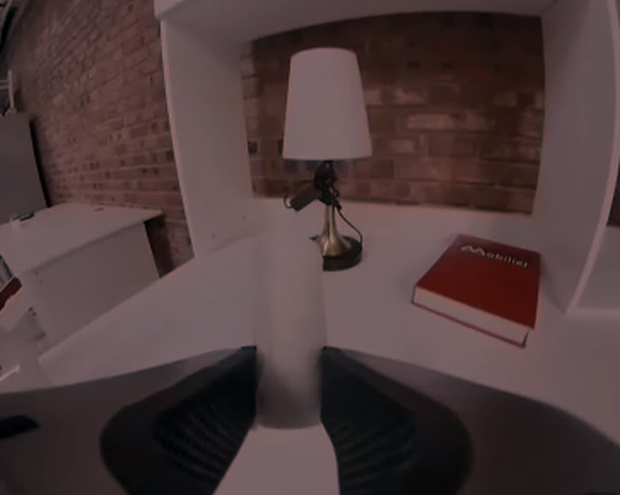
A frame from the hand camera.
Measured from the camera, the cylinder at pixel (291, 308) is twelve centimetres away.
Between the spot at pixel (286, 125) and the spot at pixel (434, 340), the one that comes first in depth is the spot at pixel (434, 340).
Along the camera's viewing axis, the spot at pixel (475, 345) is thirty centimetres out.
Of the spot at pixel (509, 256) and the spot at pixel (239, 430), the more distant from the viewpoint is the spot at pixel (509, 256).
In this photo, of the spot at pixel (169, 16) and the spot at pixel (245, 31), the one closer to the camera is the spot at pixel (169, 16).
